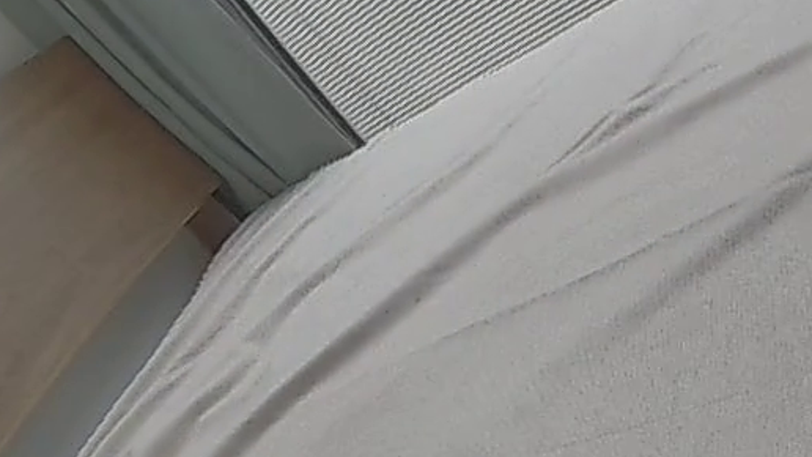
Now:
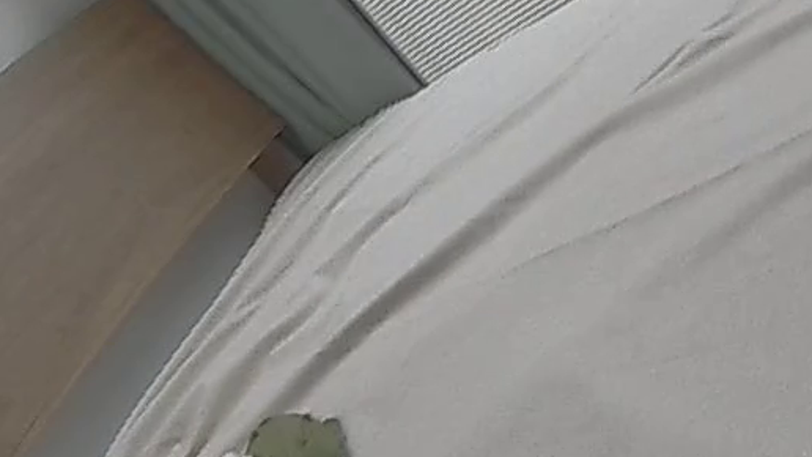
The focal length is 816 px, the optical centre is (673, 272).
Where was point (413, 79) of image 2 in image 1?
[350, 138]
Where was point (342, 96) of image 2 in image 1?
[278, 155]
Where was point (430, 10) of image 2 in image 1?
[368, 69]
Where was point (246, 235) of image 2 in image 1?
[181, 293]
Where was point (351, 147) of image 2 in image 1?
[284, 208]
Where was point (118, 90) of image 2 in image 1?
[54, 146]
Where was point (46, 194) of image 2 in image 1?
out of view
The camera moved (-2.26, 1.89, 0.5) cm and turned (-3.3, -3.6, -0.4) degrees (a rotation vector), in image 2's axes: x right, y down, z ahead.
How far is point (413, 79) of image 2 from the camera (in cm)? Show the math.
Same point in image 1: (350, 138)
Lens distortion: too large to triangulate
Depth by eye: about 136.4 cm
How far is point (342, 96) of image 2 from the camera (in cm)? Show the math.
Same point in image 1: (278, 155)
Lens distortion: too large to triangulate
Depth by eye: about 134.5 cm
